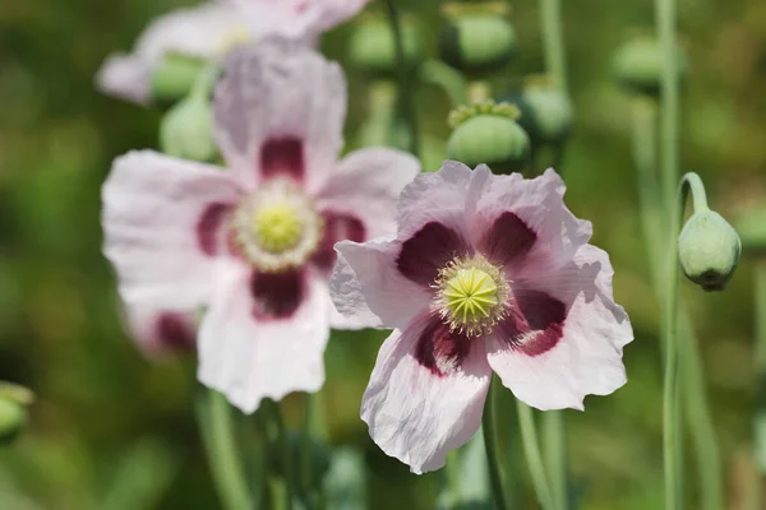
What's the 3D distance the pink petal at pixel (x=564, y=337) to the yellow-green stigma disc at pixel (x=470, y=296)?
2.7 centimeters

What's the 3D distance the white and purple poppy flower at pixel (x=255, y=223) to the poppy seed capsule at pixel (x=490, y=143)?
12.1 centimeters

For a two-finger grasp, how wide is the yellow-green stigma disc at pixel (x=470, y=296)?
1.5 centimeters

